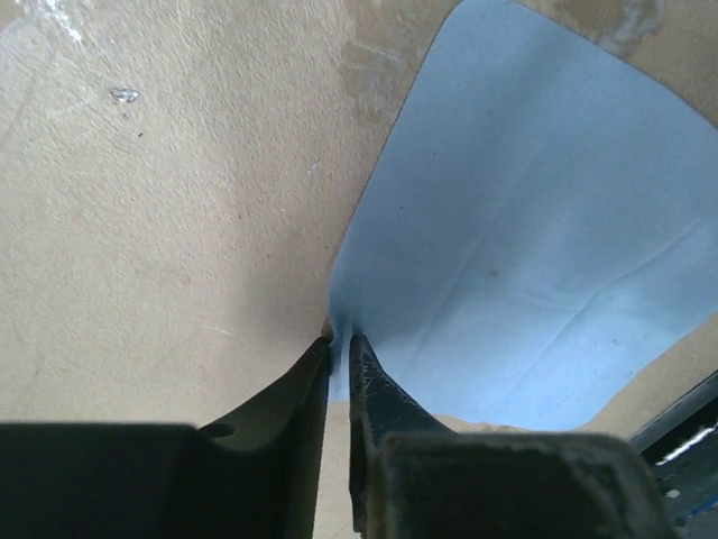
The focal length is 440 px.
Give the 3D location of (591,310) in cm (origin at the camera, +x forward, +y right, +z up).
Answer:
(15.5, 8.1, -1.3)

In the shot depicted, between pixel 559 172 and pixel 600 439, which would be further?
pixel 559 172

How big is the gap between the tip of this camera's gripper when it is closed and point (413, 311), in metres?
0.027

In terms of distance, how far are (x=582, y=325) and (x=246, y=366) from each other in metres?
0.122

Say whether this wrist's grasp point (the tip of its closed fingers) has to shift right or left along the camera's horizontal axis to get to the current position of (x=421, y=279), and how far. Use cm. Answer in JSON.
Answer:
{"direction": "right", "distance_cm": 2.6}

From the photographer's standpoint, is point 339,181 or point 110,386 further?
point 110,386

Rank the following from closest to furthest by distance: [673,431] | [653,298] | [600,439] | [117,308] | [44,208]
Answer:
[600,439], [44,208], [117,308], [653,298], [673,431]

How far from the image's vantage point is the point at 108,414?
160 millimetres

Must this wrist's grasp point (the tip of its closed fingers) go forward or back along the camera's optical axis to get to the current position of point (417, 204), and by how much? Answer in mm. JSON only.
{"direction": "back", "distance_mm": 26}

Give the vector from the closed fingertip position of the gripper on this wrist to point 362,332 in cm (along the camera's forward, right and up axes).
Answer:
(0.1, 0.8, 0.5)

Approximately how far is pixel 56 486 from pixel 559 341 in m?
0.163

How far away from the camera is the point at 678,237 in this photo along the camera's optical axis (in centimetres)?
13.8

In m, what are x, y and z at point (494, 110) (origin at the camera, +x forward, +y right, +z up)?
(0.109, 0.032, 0.041)

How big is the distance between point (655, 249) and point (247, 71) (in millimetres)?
134

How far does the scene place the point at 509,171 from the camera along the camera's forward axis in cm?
11.9

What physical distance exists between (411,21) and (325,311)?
8.5 cm

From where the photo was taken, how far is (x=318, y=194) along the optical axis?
0.117m

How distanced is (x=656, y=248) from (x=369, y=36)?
113mm

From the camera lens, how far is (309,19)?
0.093m

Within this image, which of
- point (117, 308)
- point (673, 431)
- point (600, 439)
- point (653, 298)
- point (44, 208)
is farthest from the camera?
point (673, 431)

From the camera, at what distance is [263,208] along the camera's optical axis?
118 mm

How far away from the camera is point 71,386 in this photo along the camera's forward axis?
149mm

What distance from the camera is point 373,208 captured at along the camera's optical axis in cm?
12.1

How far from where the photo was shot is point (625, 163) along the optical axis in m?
0.121

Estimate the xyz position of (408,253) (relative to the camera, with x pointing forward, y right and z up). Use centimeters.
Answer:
(13.1, 1.3, 0.6)

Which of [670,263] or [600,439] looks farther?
[670,263]

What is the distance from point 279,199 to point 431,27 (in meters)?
0.055
